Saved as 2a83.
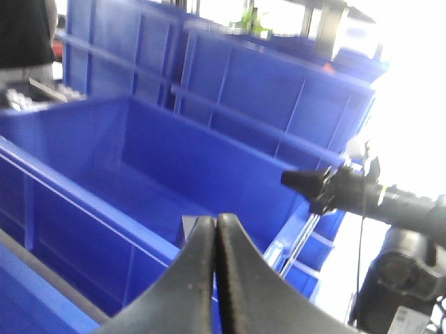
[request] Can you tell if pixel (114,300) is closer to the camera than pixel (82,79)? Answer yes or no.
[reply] Yes
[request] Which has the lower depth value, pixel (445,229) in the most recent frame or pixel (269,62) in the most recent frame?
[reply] Pixel (445,229) in the most recent frame
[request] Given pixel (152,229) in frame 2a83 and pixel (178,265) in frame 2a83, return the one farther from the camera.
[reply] Pixel (152,229) in frame 2a83
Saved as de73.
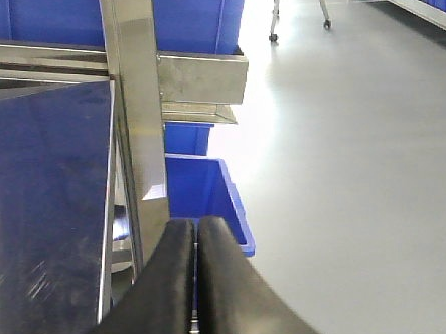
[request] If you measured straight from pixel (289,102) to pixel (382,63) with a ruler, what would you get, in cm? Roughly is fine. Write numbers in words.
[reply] Seventy-eight centimetres
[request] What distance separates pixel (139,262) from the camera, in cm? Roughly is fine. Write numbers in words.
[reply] Seventy-three centimetres
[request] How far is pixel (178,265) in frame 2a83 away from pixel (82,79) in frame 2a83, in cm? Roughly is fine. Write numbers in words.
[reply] One hundred seventeen centimetres
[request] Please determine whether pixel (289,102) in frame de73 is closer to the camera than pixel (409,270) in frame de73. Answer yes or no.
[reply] No
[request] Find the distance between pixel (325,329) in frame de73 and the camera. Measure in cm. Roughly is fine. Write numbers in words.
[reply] One hundred twenty-four centimetres
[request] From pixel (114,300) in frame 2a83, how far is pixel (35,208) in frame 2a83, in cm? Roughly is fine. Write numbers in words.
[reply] Seventeen centimetres
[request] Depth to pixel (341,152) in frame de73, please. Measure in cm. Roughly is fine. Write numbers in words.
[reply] One hundred ninety-seven centimetres
